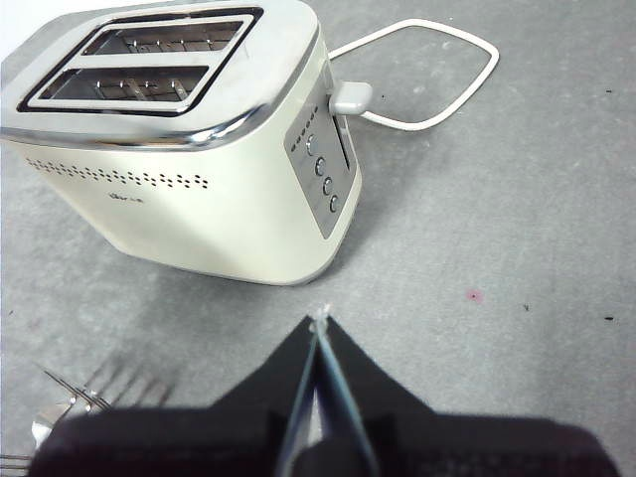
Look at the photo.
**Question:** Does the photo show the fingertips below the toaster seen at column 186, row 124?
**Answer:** Yes.

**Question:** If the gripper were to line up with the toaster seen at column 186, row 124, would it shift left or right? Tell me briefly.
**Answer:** Hmm, left.

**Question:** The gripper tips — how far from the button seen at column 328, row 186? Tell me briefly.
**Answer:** approx 217 mm

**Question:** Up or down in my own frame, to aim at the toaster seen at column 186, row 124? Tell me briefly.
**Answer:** Up, toward the toaster seen at column 186, row 124.

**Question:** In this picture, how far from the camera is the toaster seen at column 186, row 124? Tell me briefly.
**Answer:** Maybe 257 mm.

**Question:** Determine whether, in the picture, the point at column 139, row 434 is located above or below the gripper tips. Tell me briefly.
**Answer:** The point at column 139, row 434 appears below the gripper tips in the picture.

